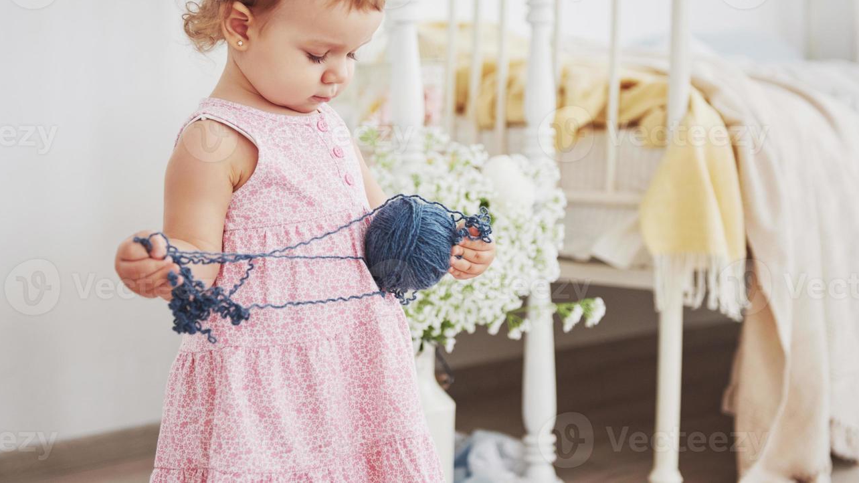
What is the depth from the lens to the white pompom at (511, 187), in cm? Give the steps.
Edges: (490, 158), (529, 210)
Actual size across the view ≈ 6.8 cm
Size in the image = √((529 - 490)² + (210 - 158)²) = 65 px
Focal length ≈ 2190 px
Depth = focal length × actual size / size in the image = 2190 × 6.8 / 65 = 229.1 cm
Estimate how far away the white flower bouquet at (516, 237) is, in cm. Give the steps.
Edges: (387, 127), (446, 351)
Actual size across the view ≈ 23.8 cm
Size in the image = √((446 - 387)² + (351 - 127)²) = 232 px
Depth = focal length × actual size / size in the image = 2190 × 23.8 / 232 = 224.7 cm
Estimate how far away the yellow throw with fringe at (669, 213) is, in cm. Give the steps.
Edges: (566, 64), (736, 318)
Actual size across the view ≈ 32.9 cm
Size in the image = √((736 - 566)² + (318 - 64)²) = 306 px
Depth = focal length × actual size / size in the image = 2190 × 32.9 / 306 = 235.5 cm
